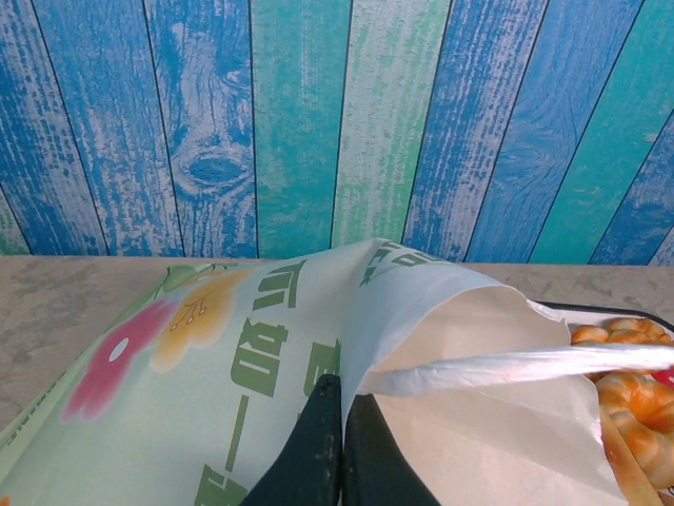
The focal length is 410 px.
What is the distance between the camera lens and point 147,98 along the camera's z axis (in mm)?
420

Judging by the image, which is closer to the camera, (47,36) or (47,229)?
(47,36)

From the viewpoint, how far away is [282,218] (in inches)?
20.35

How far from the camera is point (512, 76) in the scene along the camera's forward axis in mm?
433

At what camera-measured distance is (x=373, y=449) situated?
2.43 inches

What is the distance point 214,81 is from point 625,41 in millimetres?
424

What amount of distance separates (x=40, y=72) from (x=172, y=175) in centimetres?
15.2

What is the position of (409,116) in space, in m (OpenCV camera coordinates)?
(0.077, -0.151, 0.451)

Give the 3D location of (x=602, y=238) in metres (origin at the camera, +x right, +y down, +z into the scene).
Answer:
(0.369, -0.021, 0.570)

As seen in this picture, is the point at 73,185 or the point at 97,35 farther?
the point at 73,185

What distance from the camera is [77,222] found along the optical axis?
49.7 cm

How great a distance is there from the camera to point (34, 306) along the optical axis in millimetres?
434

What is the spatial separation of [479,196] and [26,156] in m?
0.524

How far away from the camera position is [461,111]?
45.2cm

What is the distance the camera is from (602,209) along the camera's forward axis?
1.775 ft

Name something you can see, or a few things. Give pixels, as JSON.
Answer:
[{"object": "white cord handle", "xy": [506, 364]}]

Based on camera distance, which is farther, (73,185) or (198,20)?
(73,185)

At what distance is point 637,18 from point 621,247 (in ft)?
0.997
